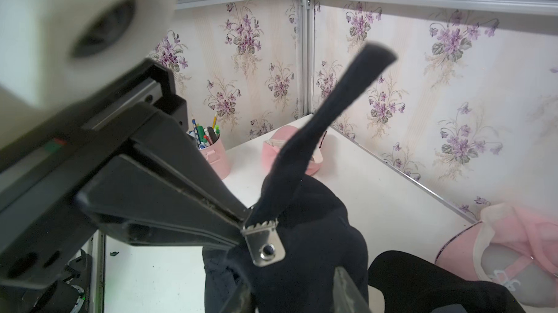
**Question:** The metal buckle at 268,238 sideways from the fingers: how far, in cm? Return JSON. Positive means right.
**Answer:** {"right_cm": -1.1}

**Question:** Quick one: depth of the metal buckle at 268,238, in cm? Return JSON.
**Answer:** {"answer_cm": 9.6}

